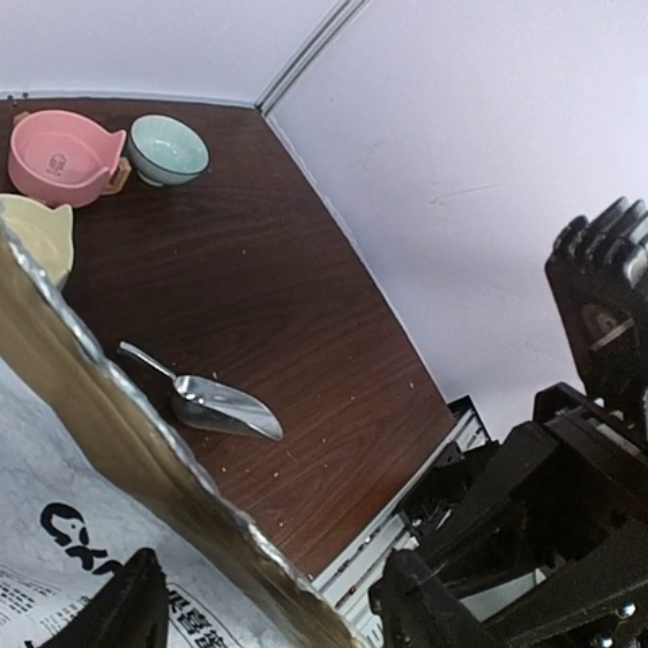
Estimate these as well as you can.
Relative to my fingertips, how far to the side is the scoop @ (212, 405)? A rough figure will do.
59mm left
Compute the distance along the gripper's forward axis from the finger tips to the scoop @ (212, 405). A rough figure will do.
roughly 292mm
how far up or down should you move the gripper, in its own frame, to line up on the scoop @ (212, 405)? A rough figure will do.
143mm down
